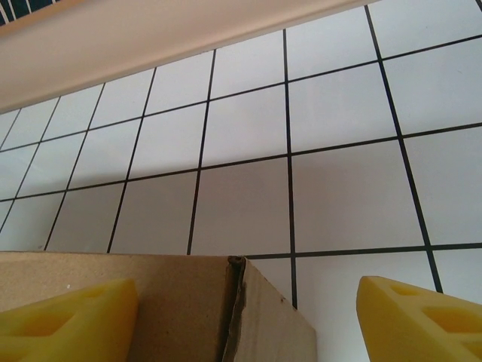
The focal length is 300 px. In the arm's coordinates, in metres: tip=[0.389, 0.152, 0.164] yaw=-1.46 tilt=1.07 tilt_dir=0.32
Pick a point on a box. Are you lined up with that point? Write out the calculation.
Box: at (209, 308)
Spot straight below the gripper: (247, 294)
Gap right in the picture: about -0.009 m
Gap up in the picture: about -0.005 m
Picture right, in the arm's axes = (cos(yaw), sin(yaw)) = (cos(-1.46), sin(-1.46)) = (0.111, -0.994)
Picture up, in the arm's axes = (-sin(yaw), cos(yaw)) = (0.994, 0.111)
Move = gap right * picture right + gap up * picture up = -0.009 * (0.111, -0.994) + (-0.005) * (0.994, 0.111) = (-0.006, 0.008) m
Target = tip + move = (0.389, 0.152) + (-0.006, 0.008) = (0.383, 0.160) m
Distance to move = sqrt((-0.006)^2 + 0.008^2) = 0.010 m
Lined up (within 0.02 m)? 0.010 < 0.02, so yes
